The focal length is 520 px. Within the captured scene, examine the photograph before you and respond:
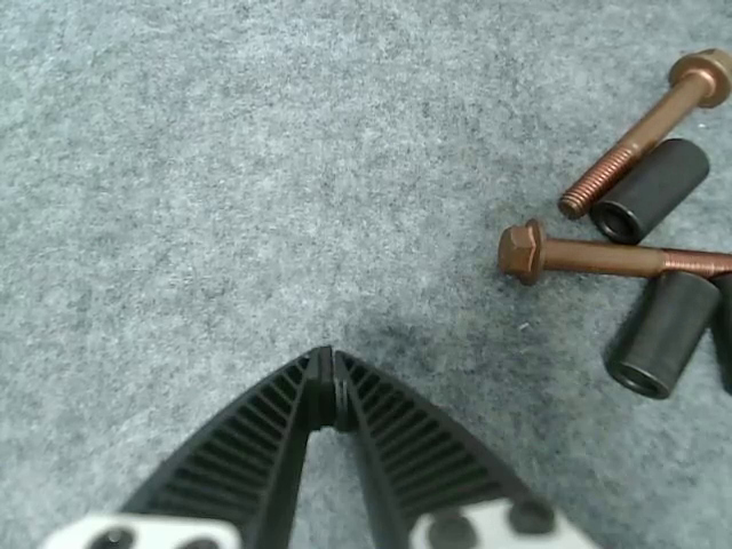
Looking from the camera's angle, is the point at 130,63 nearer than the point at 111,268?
No

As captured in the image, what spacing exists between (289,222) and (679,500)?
142 mm

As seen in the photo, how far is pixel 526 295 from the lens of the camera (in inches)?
6.43

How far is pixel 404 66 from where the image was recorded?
0.19 meters

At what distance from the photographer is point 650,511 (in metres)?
0.14

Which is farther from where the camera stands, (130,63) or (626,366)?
(130,63)

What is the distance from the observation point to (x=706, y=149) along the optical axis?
0.18 meters

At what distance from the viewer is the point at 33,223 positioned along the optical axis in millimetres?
178

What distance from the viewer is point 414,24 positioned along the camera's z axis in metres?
0.20

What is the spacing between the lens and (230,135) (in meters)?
0.19

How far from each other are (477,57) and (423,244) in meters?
0.08

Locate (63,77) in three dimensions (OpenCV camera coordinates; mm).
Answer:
(-114, -75, 196)

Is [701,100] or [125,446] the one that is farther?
[701,100]

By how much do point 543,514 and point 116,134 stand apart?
0.18 meters

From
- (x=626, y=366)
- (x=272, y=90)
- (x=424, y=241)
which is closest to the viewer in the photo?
(x=626, y=366)

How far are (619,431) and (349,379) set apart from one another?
0.09 meters

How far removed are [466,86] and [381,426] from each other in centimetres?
13.6

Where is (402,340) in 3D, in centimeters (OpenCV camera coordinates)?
(1.2, 2.0, 16.0)

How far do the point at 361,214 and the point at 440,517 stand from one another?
115mm

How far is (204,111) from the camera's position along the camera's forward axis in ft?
0.62

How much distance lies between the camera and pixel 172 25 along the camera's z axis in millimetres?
202

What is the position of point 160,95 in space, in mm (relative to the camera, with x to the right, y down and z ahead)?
(-75, -66, 192)

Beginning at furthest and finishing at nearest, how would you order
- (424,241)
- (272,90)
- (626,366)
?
(272,90)
(424,241)
(626,366)
